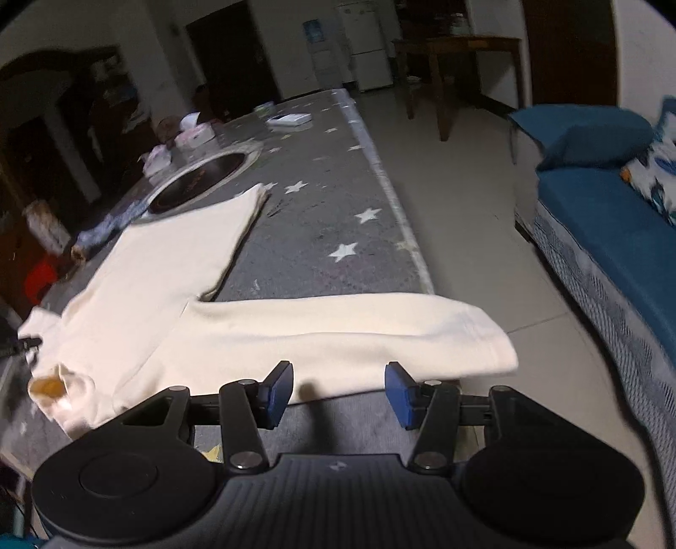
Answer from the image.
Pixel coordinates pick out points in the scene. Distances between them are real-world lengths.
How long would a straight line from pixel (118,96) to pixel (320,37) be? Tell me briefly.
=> Roughly 2998 mm.
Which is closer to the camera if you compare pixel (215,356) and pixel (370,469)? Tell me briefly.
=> Should be pixel (370,469).
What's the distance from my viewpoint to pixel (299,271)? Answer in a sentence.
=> Pixel (299,271) sits about 271 mm away.
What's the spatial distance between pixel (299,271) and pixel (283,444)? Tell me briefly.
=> About 150 mm.
